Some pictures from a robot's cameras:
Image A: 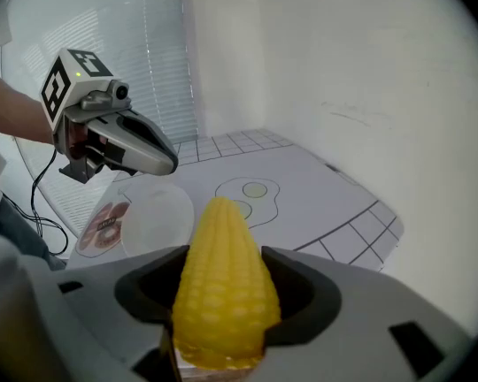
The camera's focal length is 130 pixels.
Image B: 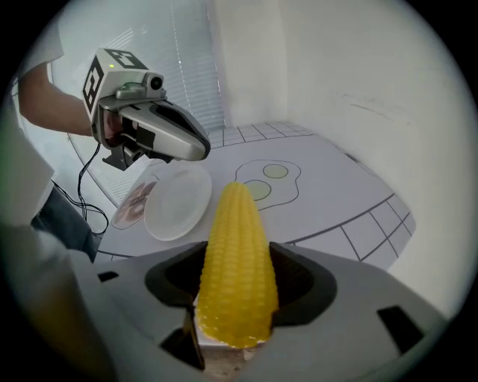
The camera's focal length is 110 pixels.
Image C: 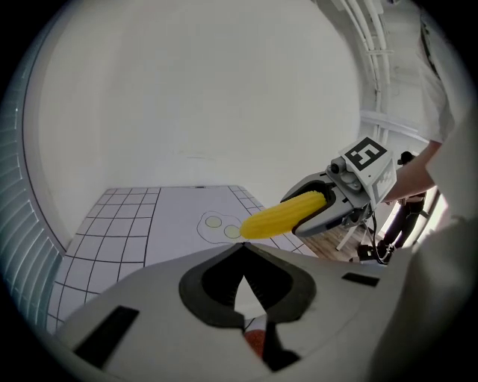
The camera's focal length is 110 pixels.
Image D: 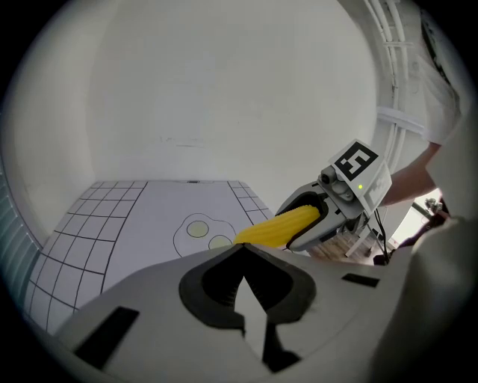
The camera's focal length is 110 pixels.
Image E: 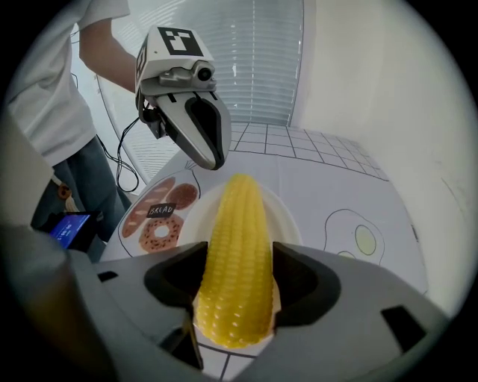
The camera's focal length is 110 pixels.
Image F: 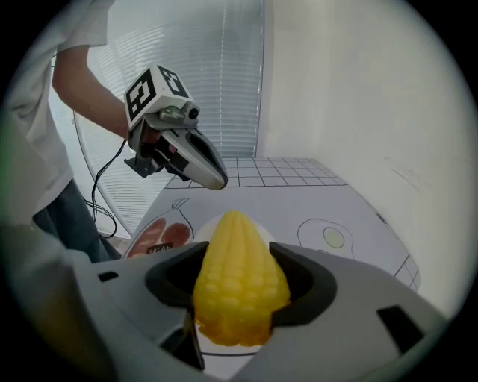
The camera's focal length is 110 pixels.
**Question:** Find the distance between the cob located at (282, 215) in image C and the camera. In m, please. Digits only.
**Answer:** 0.158

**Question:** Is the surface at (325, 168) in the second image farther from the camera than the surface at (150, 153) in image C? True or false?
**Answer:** false

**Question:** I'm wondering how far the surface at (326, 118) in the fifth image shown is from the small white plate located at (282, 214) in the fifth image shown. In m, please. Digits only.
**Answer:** 0.425

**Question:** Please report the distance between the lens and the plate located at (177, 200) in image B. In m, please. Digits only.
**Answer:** 0.175

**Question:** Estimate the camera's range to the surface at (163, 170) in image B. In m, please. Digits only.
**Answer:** 0.278

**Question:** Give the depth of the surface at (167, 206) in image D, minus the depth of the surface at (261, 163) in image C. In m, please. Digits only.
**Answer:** -0.321

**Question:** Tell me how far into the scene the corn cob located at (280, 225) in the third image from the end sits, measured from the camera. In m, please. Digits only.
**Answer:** 0.156

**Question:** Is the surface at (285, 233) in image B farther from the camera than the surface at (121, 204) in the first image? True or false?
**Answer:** false

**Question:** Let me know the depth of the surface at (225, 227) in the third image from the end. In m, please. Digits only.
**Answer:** 0.249

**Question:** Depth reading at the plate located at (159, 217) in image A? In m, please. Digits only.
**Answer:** 0.199

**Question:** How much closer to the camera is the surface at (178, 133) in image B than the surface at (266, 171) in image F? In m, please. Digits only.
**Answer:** 0.270

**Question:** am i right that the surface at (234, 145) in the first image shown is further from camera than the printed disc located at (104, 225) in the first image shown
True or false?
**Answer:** true

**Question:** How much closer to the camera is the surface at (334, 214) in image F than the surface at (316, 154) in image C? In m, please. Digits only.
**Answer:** 0.582

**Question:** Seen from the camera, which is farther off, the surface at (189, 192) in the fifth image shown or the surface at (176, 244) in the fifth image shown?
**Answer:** surface at (189, 192) in the fifth image shown

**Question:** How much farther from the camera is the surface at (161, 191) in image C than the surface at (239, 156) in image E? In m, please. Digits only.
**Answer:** 0.143

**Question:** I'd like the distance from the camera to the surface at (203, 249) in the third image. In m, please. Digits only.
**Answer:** 0.222

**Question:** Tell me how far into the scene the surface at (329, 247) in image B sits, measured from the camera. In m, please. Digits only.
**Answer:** 0.097

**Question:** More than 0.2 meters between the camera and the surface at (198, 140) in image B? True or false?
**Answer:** false

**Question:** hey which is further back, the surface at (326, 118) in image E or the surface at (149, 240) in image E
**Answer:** surface at (326, 118) in image E

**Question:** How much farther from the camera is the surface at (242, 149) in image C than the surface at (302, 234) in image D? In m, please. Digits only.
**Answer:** 0.349

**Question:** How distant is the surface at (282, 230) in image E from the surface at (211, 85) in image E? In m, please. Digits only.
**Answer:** 0.206

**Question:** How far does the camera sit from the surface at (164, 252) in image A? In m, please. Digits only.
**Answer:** 0.079

